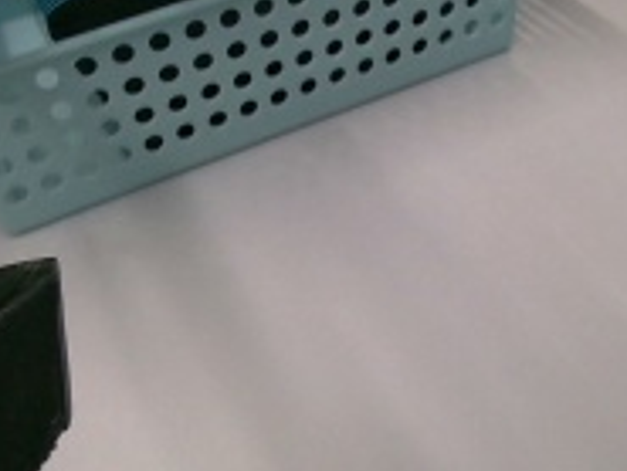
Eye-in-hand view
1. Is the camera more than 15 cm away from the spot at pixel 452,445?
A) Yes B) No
A
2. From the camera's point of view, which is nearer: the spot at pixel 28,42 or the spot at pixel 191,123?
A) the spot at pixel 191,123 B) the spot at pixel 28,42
A
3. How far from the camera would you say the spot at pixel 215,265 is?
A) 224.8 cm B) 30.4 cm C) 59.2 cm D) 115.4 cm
B
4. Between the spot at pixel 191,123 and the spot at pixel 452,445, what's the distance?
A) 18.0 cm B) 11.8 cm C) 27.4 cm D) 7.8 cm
A
